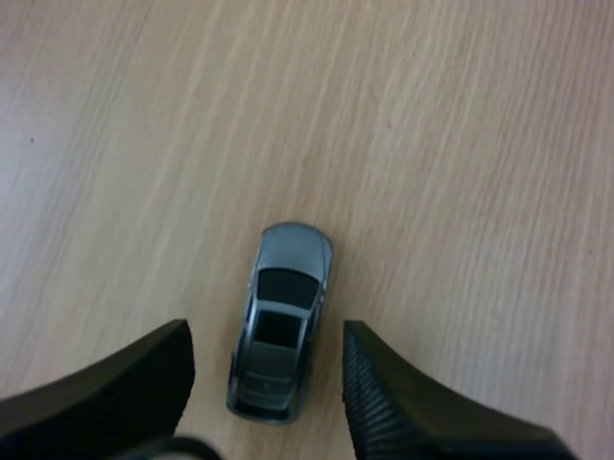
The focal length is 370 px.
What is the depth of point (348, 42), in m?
0.15
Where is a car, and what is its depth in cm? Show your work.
Position in the image: (291, 272)
Endpoints: (259, 420), (299, 223)
Apparent size = sqrt((299 - 259)^2 + (420 - 223)^2) = 201 px
Real size: about 6.6 cm
Depth = focal length * real size / apparent size = 370 * 6.6 / 201 = 12.1 cm
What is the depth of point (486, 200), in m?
0.14
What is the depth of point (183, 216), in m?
0.14
